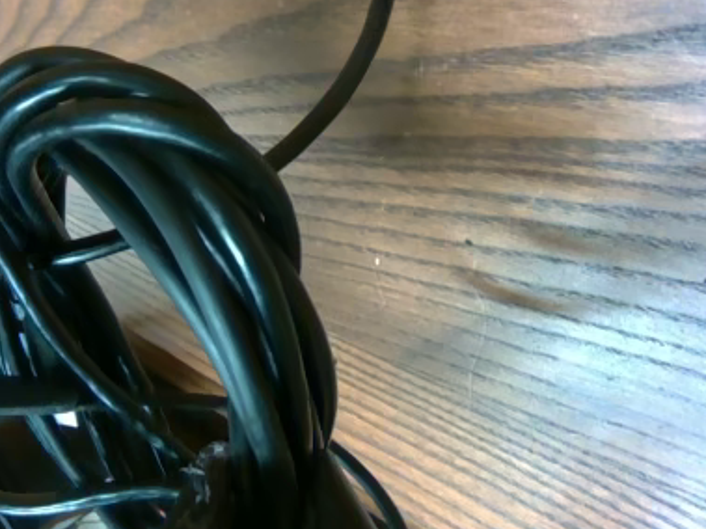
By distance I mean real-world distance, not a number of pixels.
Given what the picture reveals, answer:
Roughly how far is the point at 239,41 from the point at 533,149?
0.337 feet

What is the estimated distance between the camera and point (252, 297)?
0.08 meters

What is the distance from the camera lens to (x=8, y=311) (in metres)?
0.12

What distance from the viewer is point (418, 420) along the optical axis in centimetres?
21.7

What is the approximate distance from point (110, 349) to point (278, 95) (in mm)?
102

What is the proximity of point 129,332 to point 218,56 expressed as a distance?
193 mm

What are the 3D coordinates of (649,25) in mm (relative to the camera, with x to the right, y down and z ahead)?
(59, -48, 127)

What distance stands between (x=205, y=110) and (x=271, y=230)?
19 mm

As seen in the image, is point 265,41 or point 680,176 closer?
point 680,176

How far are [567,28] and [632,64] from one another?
16 millimetres

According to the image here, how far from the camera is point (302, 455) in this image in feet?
0.27

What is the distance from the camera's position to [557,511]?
0.636 ft

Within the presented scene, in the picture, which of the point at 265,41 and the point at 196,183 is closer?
the point at 196,183

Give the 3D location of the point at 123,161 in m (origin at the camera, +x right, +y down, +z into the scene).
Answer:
(-0.031, -0.014, 0.079)

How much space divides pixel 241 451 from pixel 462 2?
11.8 cm

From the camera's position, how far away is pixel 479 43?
0.15 meters

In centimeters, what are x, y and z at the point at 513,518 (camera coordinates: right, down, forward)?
(5.2, 8.4, 20.7)

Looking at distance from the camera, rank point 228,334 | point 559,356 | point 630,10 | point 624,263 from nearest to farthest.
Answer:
1. point 228,334
2. point 630,10
3. point 624,263
4. point 559,356

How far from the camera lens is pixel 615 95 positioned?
0.446ft

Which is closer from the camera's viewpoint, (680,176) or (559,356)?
(680,176)

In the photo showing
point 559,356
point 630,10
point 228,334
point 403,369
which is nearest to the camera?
point 228,334

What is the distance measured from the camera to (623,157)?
14.0 cm

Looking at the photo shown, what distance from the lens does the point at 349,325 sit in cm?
21.8
